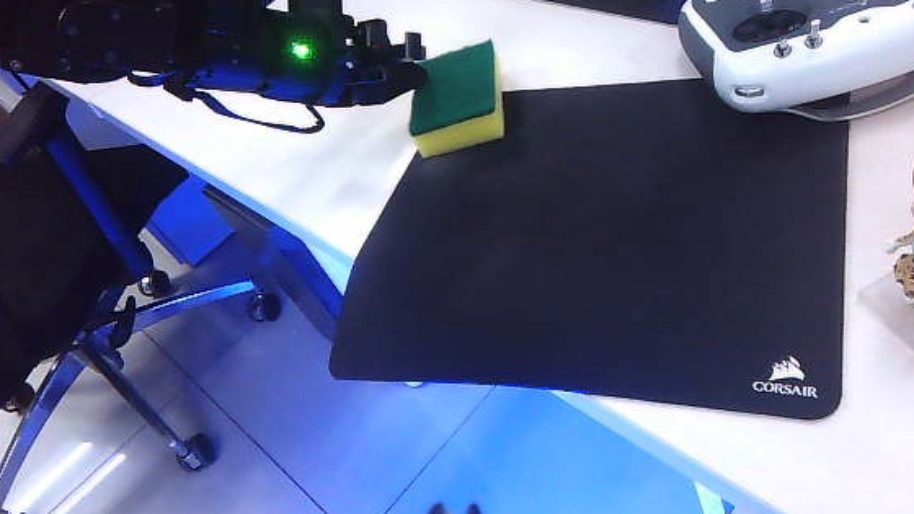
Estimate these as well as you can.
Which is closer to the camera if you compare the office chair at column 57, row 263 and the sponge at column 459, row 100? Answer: sponge
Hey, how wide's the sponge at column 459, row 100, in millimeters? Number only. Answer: 73
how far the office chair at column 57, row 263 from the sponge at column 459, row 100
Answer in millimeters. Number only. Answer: 1019
